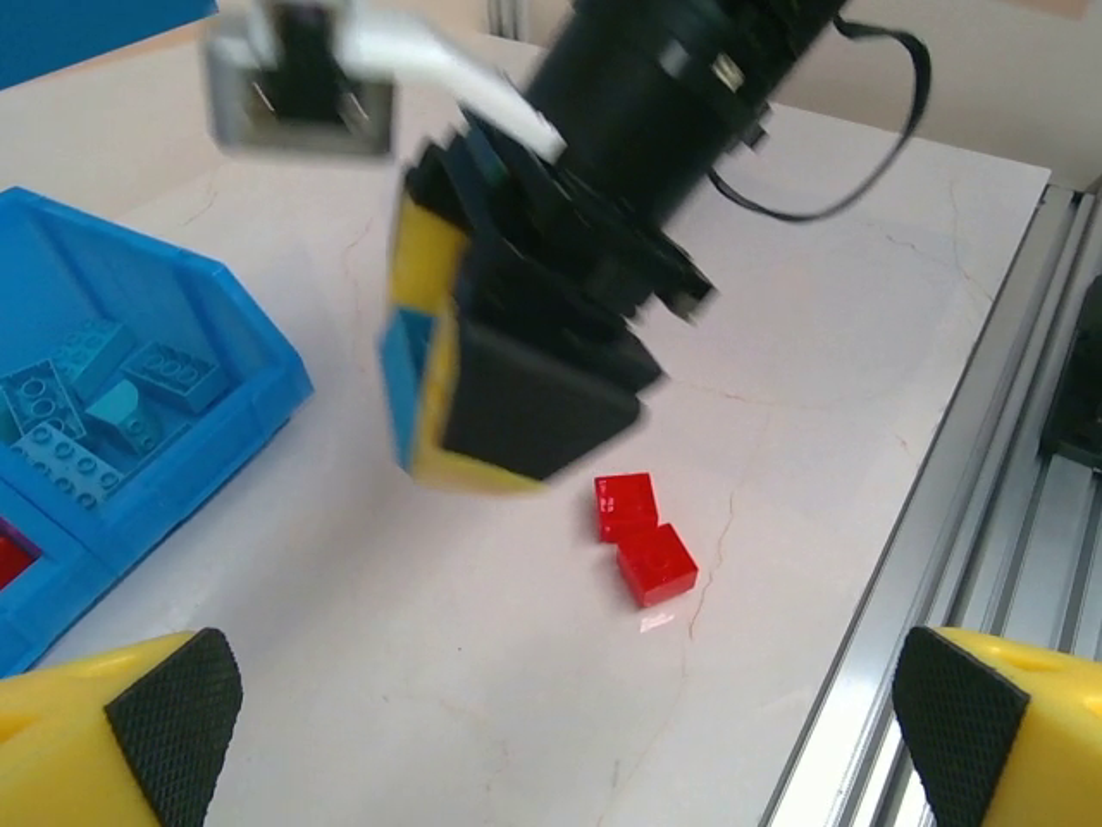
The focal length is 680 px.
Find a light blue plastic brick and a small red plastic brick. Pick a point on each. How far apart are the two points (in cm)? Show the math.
Light blue plastic brick: at (90, 354), depth ≈ 47.8 cm
Small red plastic brick: at (656, 564), depth ≈ 34.5 cm
Offset across the image ≈ 40.1 cm
Depth offset = 47.8 - 34.5 = 13.3 cm
Total distance = sqrt(offset across the image^2 + depth offset^2) = sqrt(40.1^2 + 13.3^2) = 42.2 cm
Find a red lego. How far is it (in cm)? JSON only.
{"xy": [9, 559], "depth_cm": 36.0}
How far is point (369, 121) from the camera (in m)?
0.153
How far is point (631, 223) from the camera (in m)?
0.176
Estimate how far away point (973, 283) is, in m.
0.518
